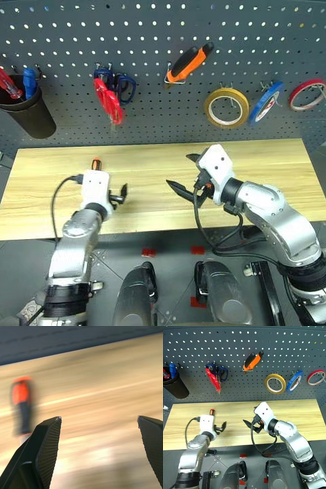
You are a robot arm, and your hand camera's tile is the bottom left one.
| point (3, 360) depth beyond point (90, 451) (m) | 0.087 |
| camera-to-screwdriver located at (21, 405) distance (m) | 0.210 |
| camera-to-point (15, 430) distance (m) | 0.196 |
